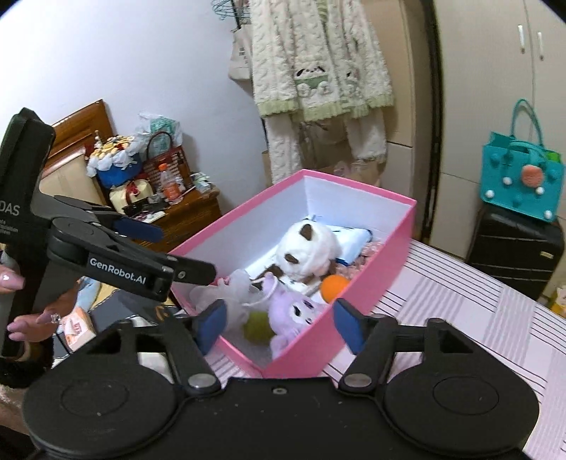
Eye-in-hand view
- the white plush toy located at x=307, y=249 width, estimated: 7.0 cm.
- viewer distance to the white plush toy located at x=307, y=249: 31.7 cm.
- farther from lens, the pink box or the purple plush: The pink box.
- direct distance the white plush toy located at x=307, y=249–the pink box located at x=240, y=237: 10.9 cm.
